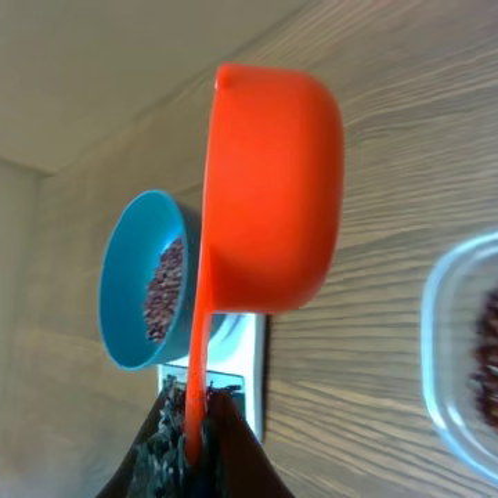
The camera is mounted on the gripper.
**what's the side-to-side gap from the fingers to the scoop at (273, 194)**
For the scoop at (273, 194): 0.014 meters right.

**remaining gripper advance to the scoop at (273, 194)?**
Around 0.017 meters forward.

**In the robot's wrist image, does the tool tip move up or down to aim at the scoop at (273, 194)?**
It's up.

